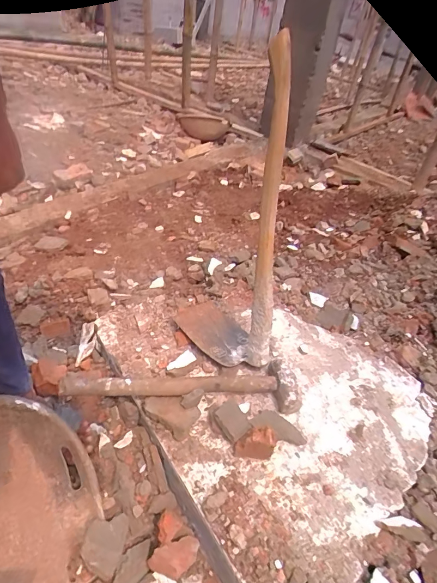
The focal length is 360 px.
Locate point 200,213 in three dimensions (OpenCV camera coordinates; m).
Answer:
(-0.085, -0.363, 1.694)

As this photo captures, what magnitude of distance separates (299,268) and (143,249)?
606mm

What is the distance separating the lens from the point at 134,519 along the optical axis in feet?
2.342

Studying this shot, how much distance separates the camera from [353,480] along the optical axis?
72.5 cm

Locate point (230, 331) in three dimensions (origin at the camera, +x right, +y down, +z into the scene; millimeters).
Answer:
(33, 112, 1029)

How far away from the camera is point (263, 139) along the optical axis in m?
2.582

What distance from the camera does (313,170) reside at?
8.080ft

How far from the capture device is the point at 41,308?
1.063 metres

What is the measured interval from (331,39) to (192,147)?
108.5cm

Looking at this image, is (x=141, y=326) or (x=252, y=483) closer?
(x=252, y=483)

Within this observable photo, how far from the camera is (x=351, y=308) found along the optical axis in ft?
4.076

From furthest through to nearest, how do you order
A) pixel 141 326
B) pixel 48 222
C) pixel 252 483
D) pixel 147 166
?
pixel 147 166, pixel 48 222, pixel 141 326, pixel 252 483

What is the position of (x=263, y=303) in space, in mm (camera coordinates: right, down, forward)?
(108, 29, 859)

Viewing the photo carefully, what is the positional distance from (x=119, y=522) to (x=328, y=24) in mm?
2723

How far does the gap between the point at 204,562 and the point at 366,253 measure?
128.8 centimetres

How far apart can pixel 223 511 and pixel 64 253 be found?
3.438 ft

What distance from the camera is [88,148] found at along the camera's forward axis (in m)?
2.095

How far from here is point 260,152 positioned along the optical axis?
7.916 feet

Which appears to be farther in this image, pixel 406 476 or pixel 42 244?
pixel 42 244

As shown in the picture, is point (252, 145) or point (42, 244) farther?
point (252, 145)

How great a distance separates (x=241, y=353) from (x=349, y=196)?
1412 mm

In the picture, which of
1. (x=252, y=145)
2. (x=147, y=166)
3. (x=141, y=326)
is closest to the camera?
(x=141, y=326)

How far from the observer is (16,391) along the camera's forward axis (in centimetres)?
71.7
